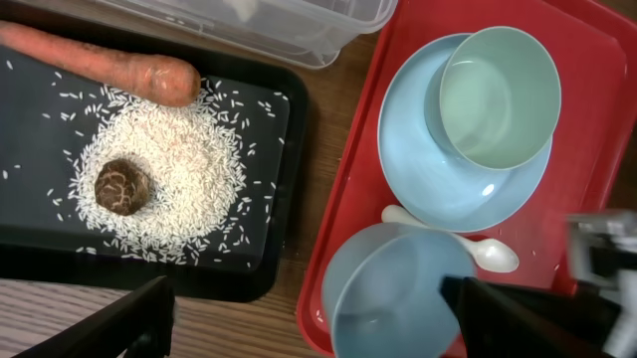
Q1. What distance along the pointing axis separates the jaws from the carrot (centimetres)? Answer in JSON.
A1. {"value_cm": 16.7}

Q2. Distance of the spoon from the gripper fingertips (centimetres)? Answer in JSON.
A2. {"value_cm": 29.8}

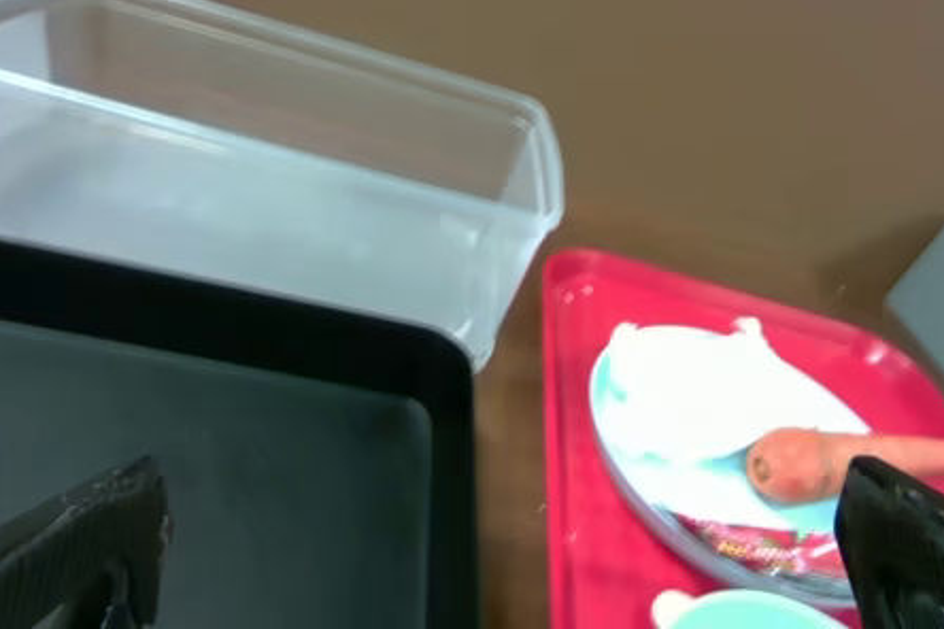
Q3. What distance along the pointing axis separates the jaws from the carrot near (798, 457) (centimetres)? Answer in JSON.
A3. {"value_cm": 19.0}

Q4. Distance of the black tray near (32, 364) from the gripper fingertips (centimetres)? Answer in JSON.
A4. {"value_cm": 28.3}

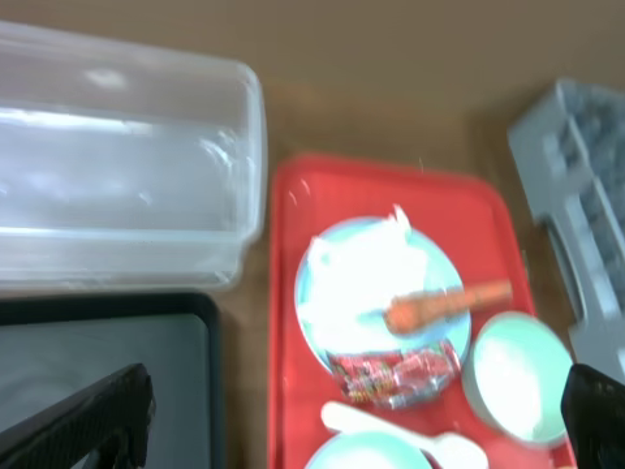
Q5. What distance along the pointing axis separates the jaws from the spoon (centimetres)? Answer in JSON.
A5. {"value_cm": 19.1}

